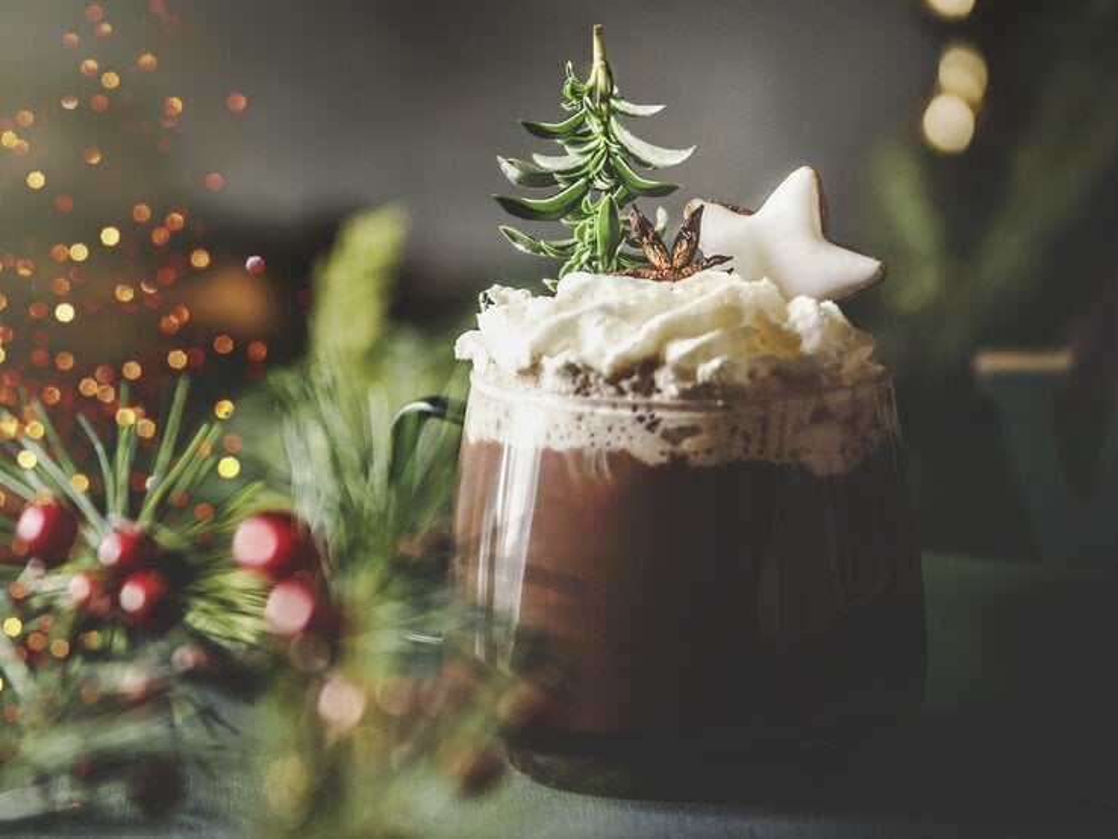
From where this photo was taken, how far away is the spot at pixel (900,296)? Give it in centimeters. 58 cm
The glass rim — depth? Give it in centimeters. 37 cm
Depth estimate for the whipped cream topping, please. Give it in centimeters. 38 cm
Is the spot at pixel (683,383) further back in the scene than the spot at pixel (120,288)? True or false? False
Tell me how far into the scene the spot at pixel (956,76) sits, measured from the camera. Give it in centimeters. 56 cm
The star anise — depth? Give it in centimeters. 42 cm
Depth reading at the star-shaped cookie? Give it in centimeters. 42 cm
